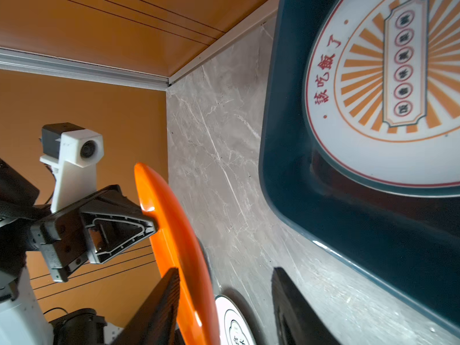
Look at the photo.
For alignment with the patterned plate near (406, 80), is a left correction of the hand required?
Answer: no
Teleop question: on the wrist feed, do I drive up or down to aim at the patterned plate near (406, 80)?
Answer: Up in the wrist-cam view.
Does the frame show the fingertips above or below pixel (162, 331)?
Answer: In the frame, the fingertips are above pixel (162, 331).
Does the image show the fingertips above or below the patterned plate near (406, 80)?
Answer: In the image, the fingertips are below the patterned plate near (406, 80).
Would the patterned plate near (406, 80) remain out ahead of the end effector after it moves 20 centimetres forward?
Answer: no
